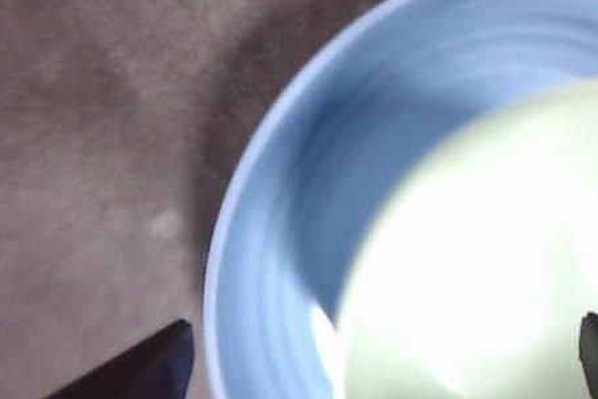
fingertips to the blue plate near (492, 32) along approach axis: 3in.
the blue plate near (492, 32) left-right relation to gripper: Right.
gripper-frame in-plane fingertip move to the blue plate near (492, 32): 1in to the right, 2in up.
